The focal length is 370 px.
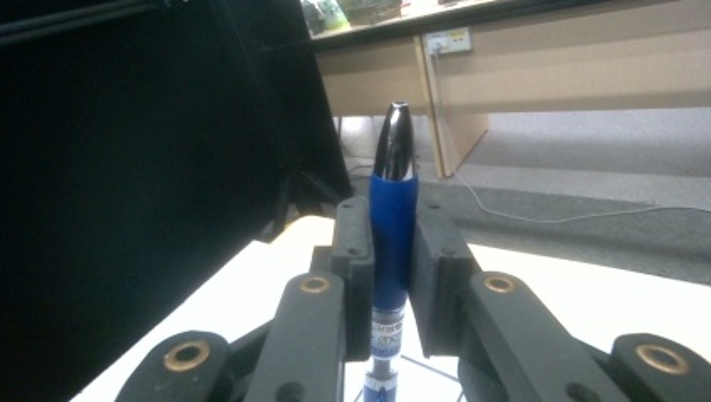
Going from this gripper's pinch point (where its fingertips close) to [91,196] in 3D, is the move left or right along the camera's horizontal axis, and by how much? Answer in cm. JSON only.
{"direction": "left", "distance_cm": 66.5}

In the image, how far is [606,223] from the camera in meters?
1.358

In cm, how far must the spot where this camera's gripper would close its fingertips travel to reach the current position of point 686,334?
31.6

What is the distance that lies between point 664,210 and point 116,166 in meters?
1.808

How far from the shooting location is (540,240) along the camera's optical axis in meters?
1.368

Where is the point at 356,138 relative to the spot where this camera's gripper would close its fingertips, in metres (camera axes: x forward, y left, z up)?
(2.510, -0.001, 0.458)

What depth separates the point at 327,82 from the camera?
1.953 meters

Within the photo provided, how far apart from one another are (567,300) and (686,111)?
2149 mm

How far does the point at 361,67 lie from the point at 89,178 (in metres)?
1.271

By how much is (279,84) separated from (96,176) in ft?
2.030

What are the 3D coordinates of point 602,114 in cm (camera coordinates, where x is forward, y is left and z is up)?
(200.6, -137.4, 47.9)

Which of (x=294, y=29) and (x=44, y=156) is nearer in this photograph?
(x=44, y=156)

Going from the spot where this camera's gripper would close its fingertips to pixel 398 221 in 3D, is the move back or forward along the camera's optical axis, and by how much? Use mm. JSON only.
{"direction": "back", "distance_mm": 23}

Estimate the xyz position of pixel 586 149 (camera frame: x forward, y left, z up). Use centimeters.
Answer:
(176.0, -112.2, 24.8)

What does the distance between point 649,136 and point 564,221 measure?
0.767 metres

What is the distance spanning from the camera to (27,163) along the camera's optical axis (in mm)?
817

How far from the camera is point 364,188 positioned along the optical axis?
6.488 ft

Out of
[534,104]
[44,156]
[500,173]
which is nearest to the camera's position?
[44,156]

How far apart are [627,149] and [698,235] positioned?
1.953 feet

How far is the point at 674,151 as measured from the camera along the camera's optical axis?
157.6 centimetres

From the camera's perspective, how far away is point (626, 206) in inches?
54.48

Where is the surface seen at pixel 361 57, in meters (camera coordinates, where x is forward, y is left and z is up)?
(1.752, -0.031, 0.690)

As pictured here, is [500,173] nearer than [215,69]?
No

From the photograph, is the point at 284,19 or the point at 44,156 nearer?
the point at 44,156

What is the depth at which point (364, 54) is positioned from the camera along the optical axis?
1.729 metres

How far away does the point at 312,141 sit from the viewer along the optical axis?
1.344 meters

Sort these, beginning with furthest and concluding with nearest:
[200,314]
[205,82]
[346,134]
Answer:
[346,134] > [205,82] > [200,314]
